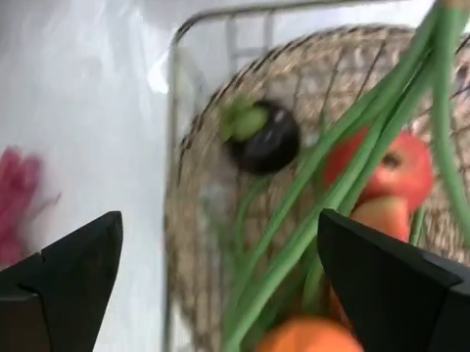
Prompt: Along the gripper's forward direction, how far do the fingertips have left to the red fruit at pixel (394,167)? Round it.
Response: About 10 centimeters

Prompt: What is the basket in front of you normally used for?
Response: Holding or carrying things

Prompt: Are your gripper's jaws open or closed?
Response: My gripper's jaws are open.

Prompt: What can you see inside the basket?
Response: A dark purple item with a green top, long green stalks, a round red item and orange items

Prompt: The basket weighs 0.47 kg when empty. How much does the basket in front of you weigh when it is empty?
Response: 0.47 kg

